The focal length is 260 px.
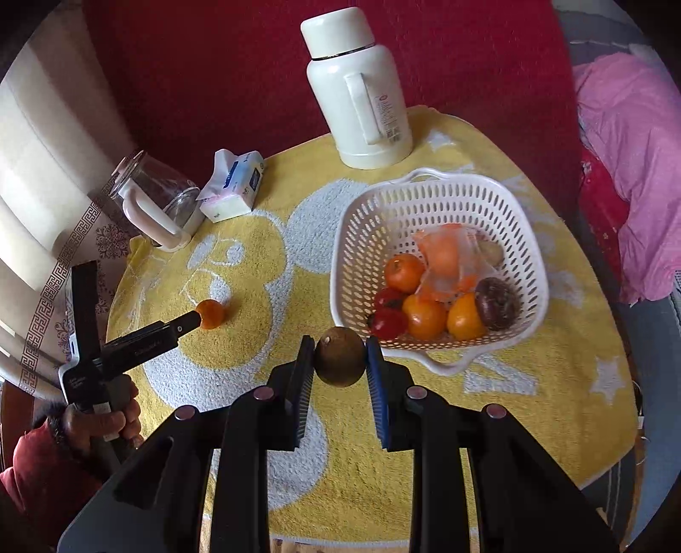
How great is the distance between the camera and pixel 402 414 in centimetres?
7.2

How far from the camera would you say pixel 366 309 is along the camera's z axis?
9.05 inches

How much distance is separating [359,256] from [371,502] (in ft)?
0.746

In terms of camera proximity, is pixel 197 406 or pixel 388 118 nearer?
pixel 197 406

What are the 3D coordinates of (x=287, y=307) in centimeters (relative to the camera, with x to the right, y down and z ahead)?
(-5.7, 3.2, 29.2)

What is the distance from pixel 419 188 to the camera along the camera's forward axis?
234 mm

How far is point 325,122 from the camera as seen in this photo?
2.449 ft

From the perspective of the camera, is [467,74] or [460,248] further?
[467,74]

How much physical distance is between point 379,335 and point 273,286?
15.9 cm

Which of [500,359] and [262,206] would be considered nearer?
[500,359]

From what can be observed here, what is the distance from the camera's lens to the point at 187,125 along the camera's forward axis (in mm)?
736

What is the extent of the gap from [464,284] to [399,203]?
104mm

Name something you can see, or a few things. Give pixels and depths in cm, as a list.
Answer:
- red backdrop (221, 72): 60.4 cm
- basket (439, 200): 24.0 cm

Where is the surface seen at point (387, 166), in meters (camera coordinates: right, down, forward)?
(0.074, -0.167, 0.360)

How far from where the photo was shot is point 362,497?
0.165 metres

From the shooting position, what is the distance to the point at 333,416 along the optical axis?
0.708 ft

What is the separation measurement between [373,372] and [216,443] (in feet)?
0.203

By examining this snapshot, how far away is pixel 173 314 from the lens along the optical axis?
35.8 centimetres
